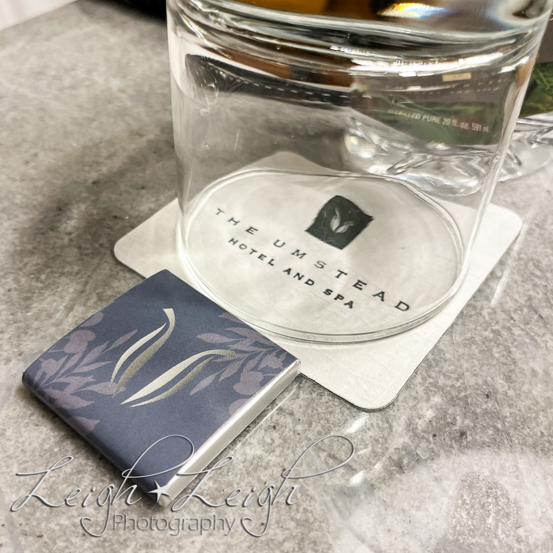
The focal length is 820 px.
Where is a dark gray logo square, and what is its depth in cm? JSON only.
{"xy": [339, 222], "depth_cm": 24.4}
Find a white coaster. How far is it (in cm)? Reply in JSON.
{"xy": [357, 360], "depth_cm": 20.6}
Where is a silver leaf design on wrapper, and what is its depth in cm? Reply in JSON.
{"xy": [175, 374], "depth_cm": 19.2}
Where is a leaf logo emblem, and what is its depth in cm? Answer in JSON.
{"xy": [167, 373], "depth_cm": 19.2}
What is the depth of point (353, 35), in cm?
18.3
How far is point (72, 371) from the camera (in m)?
0.191
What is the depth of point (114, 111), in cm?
29.5
